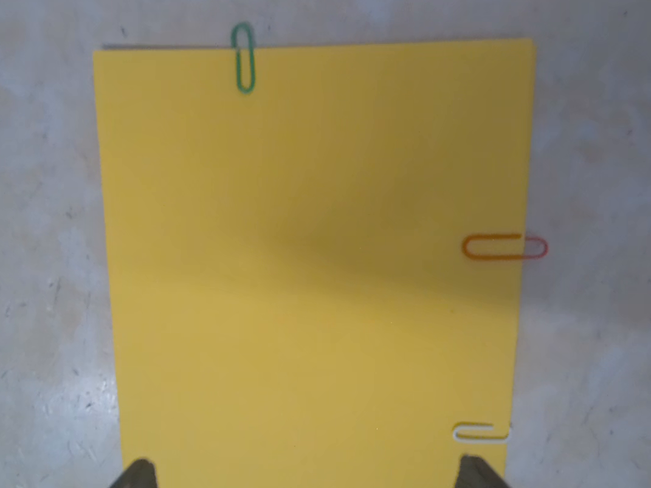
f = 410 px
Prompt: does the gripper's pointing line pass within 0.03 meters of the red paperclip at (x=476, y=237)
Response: nope

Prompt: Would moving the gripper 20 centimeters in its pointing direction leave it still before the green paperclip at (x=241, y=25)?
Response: nope

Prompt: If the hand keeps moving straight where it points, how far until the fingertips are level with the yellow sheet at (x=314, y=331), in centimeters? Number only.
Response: 5.6

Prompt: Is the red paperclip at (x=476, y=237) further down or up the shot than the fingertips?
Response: up

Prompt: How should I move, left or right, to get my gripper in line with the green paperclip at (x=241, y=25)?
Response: left

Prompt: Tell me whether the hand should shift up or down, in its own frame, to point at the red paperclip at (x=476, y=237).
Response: up

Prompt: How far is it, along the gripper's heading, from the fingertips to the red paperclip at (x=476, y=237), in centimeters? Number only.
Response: 6.4

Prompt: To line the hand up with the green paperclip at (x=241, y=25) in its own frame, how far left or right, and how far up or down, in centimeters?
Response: left by 2.4; up by 8.5

